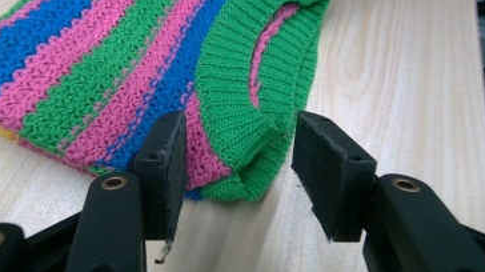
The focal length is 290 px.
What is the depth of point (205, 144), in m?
0.103
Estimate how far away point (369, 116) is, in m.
0.140
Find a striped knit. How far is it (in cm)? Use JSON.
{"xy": [145, 36], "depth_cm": 12.5}
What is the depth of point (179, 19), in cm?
13.3
